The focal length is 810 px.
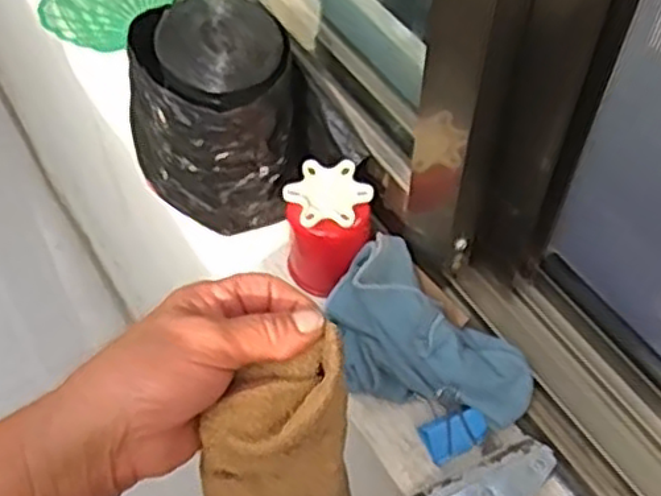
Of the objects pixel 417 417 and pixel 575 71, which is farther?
pixel 417 417

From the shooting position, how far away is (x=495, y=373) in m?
0.492

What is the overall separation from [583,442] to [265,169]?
0.891 ft

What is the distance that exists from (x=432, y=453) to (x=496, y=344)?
7.9 cm

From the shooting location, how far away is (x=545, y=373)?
531mm

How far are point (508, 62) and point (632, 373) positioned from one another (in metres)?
0.223

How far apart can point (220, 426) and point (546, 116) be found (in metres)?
0.228

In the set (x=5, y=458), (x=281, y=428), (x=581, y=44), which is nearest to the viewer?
(x=5, y=458)

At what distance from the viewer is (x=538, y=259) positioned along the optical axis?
0.525 meters

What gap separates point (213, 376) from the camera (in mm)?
327

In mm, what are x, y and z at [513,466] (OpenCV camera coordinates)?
(109, 130, 481)

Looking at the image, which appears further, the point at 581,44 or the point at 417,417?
the point at 417,417

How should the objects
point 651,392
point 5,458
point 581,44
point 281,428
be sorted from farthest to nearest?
point 651,392 > point 581,44 > point 281,428 > point 5,458

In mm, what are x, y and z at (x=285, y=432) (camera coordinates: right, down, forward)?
(-19, 78, 340)

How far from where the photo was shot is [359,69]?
572 millimetres

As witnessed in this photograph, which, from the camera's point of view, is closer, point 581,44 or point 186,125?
point 581,44

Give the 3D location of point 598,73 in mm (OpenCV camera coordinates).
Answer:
(133, -87, 405)

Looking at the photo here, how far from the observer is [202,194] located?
570mm

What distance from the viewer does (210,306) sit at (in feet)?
1.144

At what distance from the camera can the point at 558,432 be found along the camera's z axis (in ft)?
1.620

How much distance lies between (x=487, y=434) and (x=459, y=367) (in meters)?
0.050

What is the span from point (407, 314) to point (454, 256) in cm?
5.3

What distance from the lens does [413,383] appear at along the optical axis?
49.3cm
